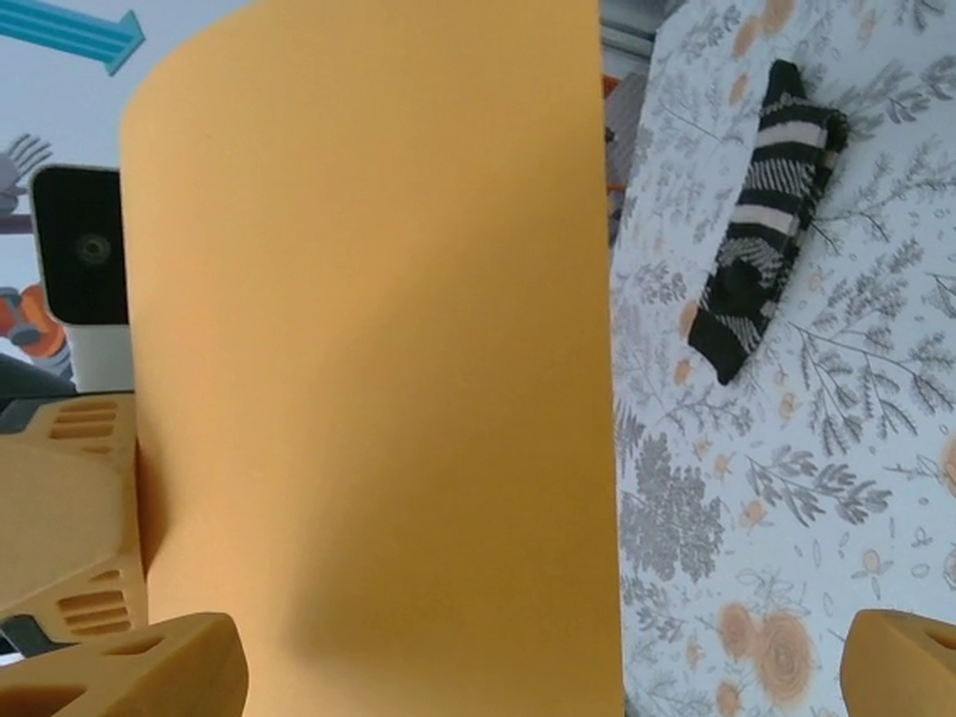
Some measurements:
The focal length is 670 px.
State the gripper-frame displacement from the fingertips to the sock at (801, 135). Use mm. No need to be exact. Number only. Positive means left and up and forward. (-142, +44, +317)
